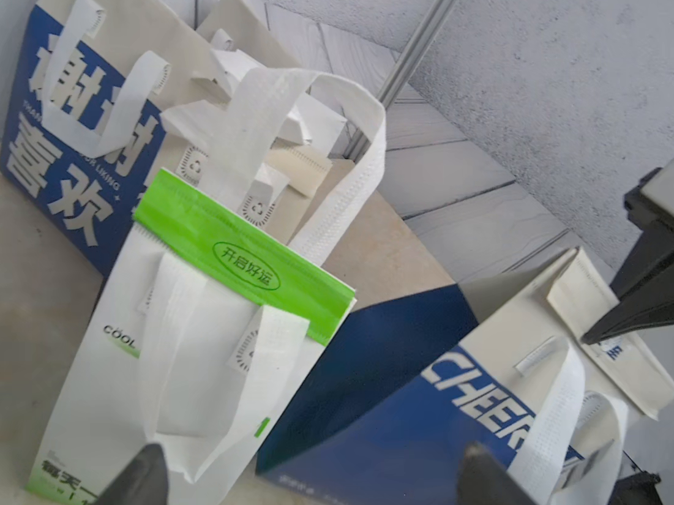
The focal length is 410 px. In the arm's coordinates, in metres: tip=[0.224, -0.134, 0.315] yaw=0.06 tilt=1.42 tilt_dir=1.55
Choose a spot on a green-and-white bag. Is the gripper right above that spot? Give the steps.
Green-and-white bag: at (196, 341)
Where the gripper would land: below the image
Offset right in the image ≈ -0.014 m
Offset up in the image ≈ 0.087 m
Image right, in the arm's axes = (cos(yaw), sin(yaw)) = (cos(0.06), sin(0.06)) = (0.998, 0.060)
Image up, in the arm's axes = (-sin(yaw), cos(yaw)) = (-0.060, 0.998)
Move = offset right · image right + offset up · image up = -0.014 · (0.998, 0.060) + 0.087 · (-0.060, 0.998) = (-0.019, 0.086) m
New position = tip + move = (0.224, -0.134) + (-0.019, 0.086) = (0.205, -0.048) m
Length of the move = √((-0.019)² + 0.086²) = 0.088 m
Lined up (within 0.02 m)? 0.088 ≥ 0.02, so no
